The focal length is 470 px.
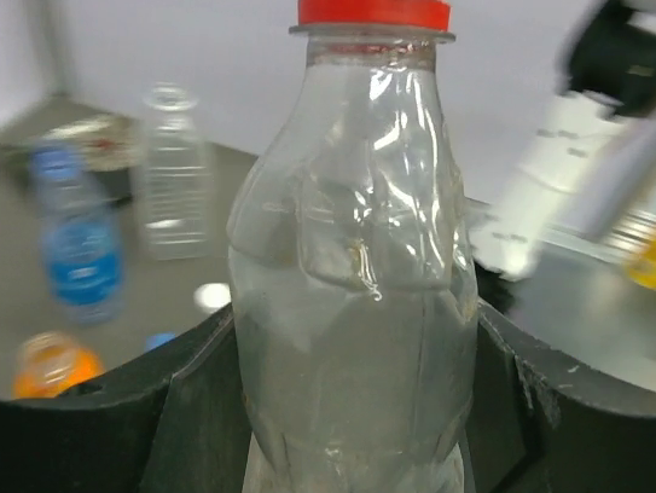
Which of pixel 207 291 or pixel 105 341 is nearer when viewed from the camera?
pixel 105 341

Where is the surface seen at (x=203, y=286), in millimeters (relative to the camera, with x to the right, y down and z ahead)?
(-157, 51, 608)

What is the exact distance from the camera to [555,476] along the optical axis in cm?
6.8

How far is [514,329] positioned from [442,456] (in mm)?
33

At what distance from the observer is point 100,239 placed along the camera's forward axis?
481 mm

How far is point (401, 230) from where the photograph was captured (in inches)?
3.48

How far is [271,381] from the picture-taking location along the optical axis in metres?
0.100

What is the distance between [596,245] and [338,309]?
866mm

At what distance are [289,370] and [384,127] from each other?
52mm

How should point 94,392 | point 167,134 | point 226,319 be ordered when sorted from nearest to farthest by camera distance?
1. point 94,392
2. point 226,319
3. point 167,134

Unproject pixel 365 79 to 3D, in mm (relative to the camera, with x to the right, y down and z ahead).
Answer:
(7, -33, 91)

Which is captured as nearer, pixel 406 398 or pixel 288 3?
pixel 406 398

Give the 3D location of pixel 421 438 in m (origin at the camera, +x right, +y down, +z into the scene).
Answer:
(0.020, 0.041, 0.100)

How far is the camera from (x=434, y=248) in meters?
0.091

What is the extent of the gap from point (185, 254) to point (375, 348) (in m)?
0.581

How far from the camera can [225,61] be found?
77.7cm

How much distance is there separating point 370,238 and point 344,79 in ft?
0.104

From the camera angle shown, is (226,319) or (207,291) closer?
(226,319)

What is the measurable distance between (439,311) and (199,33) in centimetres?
78.8

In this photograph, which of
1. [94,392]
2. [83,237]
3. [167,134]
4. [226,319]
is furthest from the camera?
[167,134]

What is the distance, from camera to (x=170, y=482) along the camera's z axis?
79 mm

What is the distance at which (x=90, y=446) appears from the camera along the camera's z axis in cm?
5.6

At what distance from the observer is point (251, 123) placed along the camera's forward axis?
83.5 centimetres
